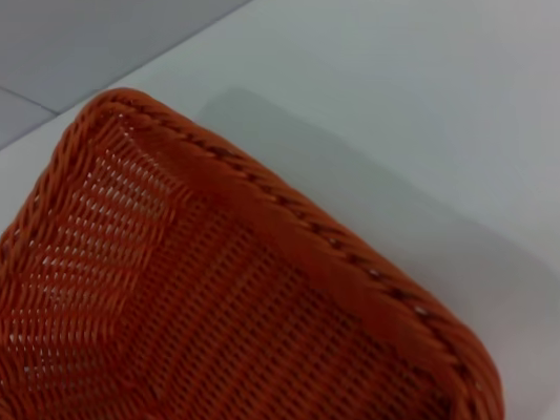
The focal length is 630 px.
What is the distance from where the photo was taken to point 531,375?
28.8 centimetres

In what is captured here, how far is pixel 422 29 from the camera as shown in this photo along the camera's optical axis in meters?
0.373

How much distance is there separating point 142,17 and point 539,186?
28.3 centimetres

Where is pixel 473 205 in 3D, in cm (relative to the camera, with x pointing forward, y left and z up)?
(32.6, -9.9, 0.2)

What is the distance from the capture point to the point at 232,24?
44.7 centimetres

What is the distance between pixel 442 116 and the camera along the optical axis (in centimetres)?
35.0

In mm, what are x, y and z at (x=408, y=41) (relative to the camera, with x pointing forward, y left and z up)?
(376, -75, 99)

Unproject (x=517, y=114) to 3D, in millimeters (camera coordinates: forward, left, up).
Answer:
(330, -123, 49)

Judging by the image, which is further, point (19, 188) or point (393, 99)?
point (19, 188)

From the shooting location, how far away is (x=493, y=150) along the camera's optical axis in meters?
0.330

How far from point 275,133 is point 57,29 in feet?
0.540

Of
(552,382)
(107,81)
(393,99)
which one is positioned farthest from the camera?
(107,81)

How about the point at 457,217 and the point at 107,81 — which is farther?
the point at 107,81

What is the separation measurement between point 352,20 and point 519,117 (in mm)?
126

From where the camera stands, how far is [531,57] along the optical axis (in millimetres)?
336

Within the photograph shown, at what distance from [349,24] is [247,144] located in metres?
0.098

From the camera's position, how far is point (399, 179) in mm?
349

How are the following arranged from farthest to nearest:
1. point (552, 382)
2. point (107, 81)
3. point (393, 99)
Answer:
point (107, 81) → point (393, 99) → point (552, 382)

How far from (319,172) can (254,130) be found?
0.195 ft

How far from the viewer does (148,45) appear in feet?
1.521

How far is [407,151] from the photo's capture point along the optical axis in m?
0.353

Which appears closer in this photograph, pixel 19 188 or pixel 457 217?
pixel 457 217

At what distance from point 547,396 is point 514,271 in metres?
0.058
